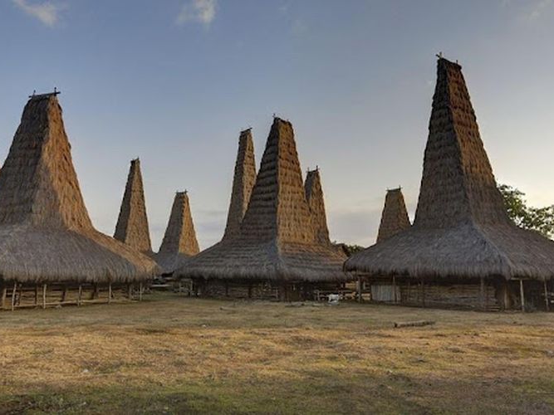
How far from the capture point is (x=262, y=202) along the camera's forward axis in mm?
28519

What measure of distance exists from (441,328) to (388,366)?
5.82 metres

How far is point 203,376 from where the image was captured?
7042mm

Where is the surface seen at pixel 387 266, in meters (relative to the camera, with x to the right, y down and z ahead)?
(4.84, 2.61, 22.13)

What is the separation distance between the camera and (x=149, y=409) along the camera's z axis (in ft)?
17.5

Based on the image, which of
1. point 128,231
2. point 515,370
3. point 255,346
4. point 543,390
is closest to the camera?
point 543,390

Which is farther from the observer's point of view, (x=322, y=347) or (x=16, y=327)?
(x=16, y=327)

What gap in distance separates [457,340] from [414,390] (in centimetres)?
488

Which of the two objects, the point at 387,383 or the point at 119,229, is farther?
the point at 119,229

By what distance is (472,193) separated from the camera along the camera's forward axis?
23649 millimetres

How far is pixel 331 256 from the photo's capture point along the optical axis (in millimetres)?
28041

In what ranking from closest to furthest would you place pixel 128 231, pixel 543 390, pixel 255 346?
pixel 543 390
pixel 255 346
pixel 128 231

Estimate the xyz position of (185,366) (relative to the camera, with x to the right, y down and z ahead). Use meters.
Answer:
(-1.42, 2.47, 7.74)

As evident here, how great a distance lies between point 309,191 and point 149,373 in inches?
1374

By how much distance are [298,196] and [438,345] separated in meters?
19.4

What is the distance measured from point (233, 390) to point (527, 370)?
454 centimetres

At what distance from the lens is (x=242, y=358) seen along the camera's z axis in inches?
332

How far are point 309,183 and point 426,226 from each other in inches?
733

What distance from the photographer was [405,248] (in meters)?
22.8

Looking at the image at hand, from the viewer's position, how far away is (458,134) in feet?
81.2

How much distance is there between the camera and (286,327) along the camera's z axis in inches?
506

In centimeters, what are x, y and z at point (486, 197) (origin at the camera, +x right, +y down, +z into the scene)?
(1001, -46, 2427)

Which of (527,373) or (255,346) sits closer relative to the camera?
(527,373)
